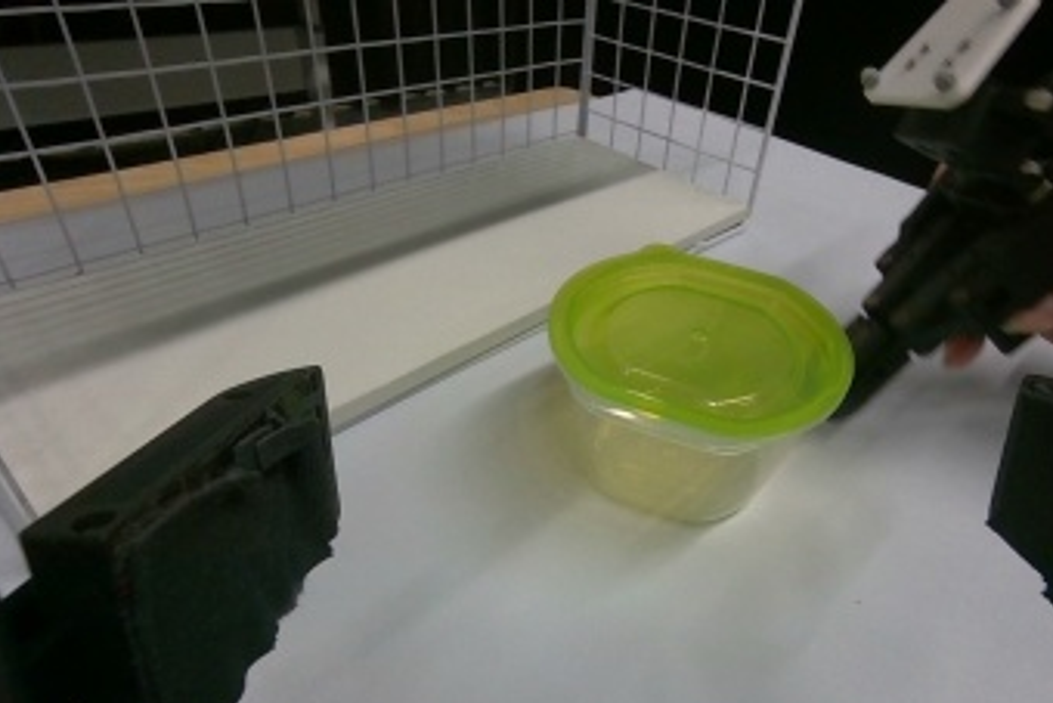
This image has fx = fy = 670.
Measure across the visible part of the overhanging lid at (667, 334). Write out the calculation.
True span ≈ 9.9 cm
Opposite edges: (552, 303), (848, 383)
Span in pixels = √((848 - 552)² + (383 - 303)²) = 307 px
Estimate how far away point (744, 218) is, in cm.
44.3
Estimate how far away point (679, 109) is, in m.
0.64
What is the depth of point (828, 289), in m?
0.39
